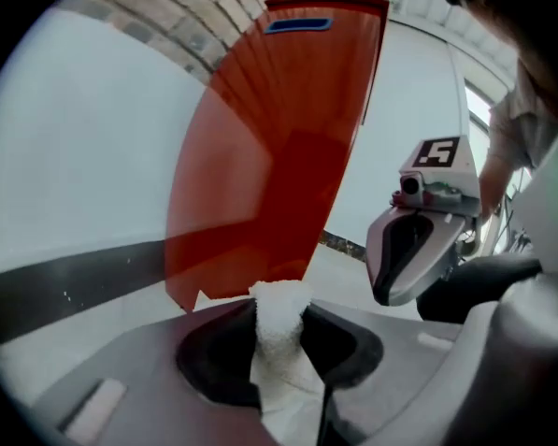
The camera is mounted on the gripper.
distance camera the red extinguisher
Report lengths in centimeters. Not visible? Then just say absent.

absent

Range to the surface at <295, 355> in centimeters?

Around 7.8 cm.

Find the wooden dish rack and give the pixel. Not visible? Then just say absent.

absent

